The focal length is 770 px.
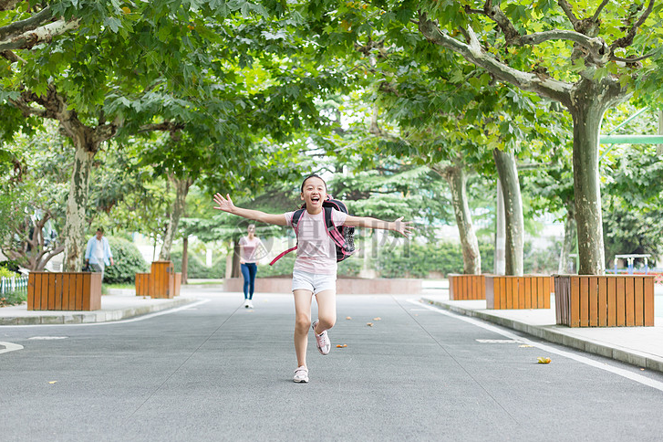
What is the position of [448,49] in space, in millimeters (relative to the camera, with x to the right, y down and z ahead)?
(1918, -2810, 12745)

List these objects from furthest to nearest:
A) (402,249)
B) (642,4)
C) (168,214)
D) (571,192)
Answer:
(402,249) → (168,214) → (571,192) → (642,4)

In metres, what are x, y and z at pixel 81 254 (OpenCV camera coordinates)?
(-5.42, 0.72, 16.72)

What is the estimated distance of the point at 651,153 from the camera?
27713mm

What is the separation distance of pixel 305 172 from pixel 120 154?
23.9ft

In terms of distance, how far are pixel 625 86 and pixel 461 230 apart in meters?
13.5

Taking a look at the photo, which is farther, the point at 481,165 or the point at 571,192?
the point at 571,192

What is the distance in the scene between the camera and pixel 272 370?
7920 millimetres

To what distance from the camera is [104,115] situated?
15955mm

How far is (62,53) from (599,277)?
28.0ft

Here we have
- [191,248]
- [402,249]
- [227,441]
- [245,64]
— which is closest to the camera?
[227,441]

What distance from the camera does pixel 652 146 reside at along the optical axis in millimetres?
27590

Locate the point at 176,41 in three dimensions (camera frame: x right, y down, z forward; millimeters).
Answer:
(-1844, -2132, 9194)

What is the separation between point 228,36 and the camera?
14.5 metres

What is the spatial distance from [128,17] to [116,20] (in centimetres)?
57

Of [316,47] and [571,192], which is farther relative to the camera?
[571,192]

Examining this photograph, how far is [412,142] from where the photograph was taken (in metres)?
17.9

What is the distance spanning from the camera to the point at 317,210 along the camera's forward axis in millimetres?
7012

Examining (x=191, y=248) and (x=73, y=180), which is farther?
(x=191, y=248)

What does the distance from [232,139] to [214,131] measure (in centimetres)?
63

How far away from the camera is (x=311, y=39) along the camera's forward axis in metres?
14.1

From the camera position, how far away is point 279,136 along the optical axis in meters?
16.1

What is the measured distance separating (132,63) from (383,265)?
3336 centimetres
